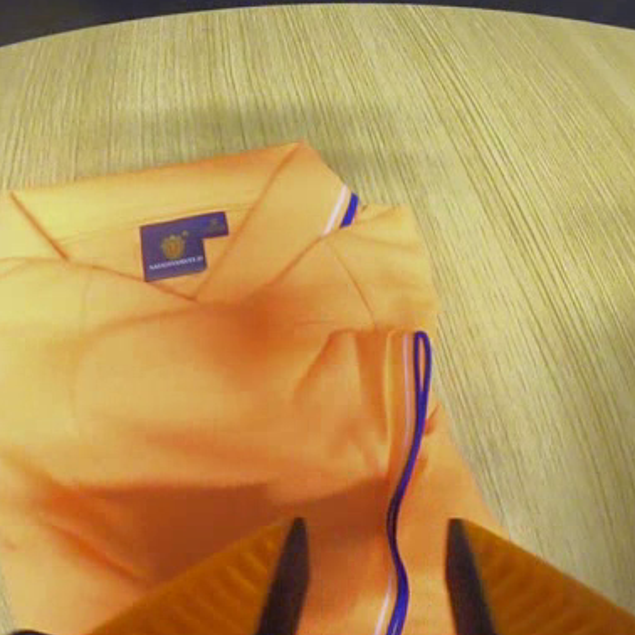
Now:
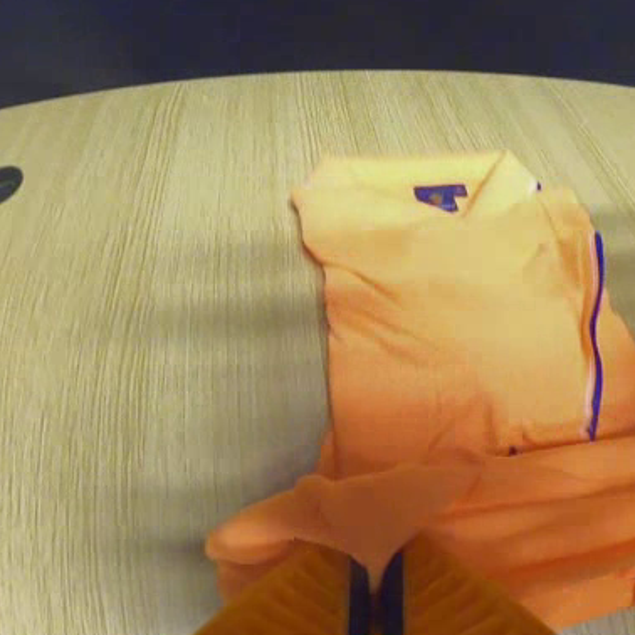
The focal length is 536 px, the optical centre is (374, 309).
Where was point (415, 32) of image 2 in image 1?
out of view
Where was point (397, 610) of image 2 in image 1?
on the gripper
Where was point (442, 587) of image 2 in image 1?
on the gripper
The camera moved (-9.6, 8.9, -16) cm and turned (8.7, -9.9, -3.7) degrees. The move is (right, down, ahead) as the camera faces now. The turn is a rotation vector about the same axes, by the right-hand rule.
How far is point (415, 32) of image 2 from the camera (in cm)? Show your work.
Same point in image 1: out of view, so can't triangulate
Depth by eye ≈ 47.5 cm
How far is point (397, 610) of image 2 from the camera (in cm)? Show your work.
Same point in image 1: it moves with the camera, so can't triangulate
Depth by eye ≈ 10.2 cm
